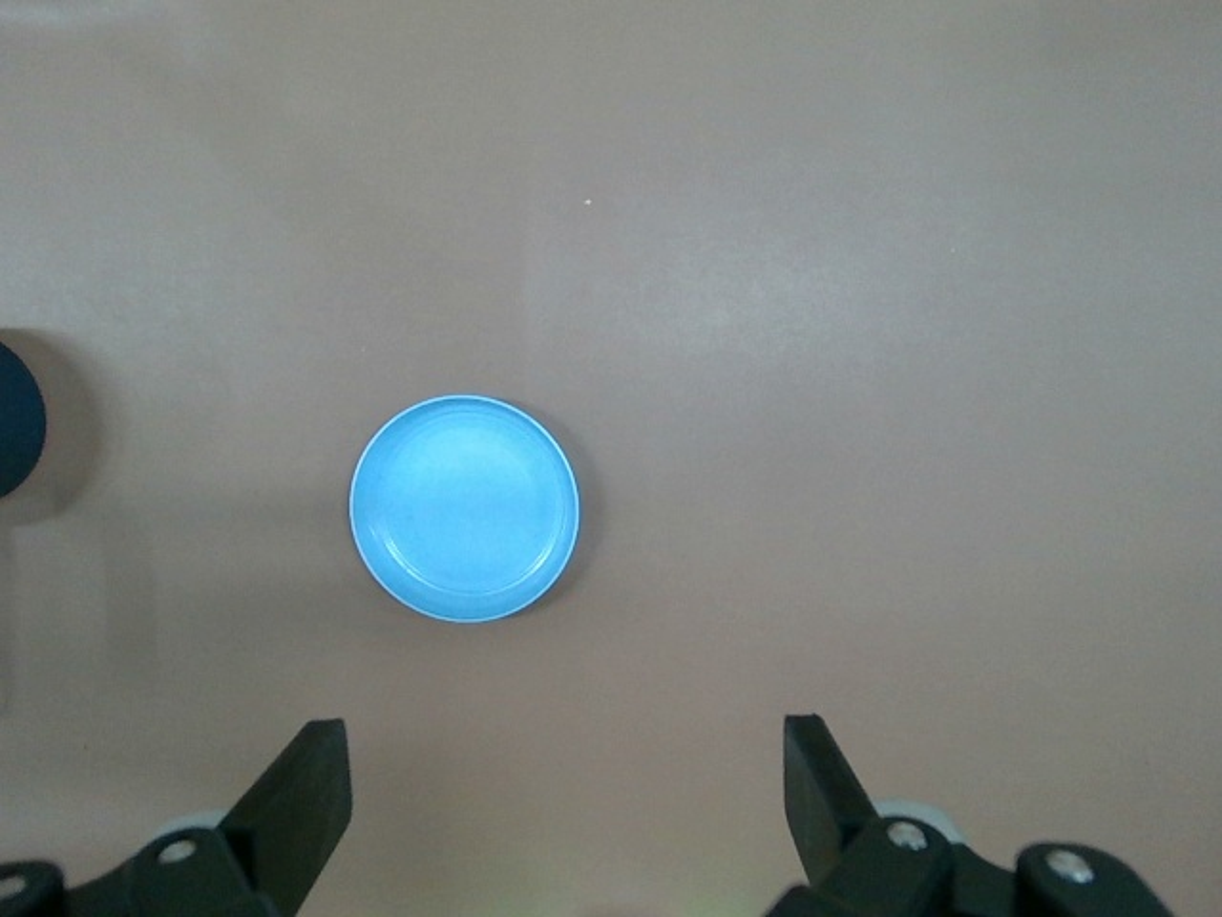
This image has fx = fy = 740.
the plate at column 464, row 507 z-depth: 65 cm.
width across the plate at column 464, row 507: 20 cm.
